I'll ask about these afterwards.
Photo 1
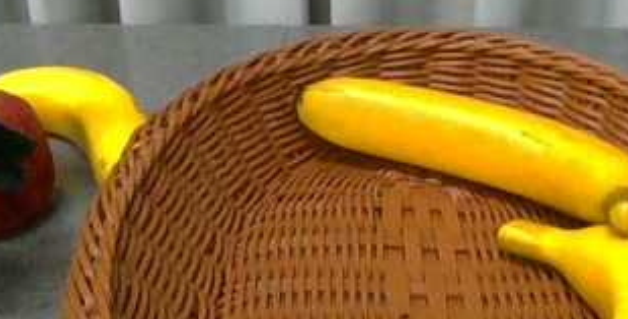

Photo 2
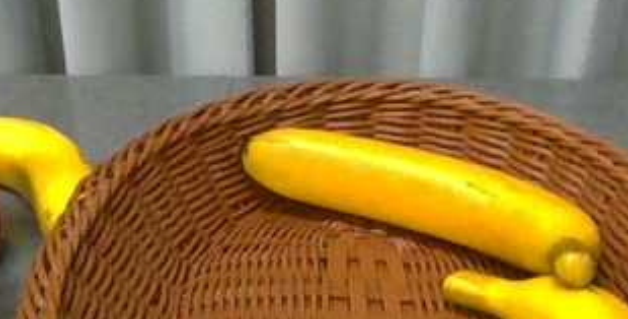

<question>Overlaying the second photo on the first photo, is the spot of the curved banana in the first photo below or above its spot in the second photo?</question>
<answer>above</answer>
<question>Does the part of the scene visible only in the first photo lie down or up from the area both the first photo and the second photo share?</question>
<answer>down</answer>
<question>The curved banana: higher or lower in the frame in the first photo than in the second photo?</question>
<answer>higher</answer>
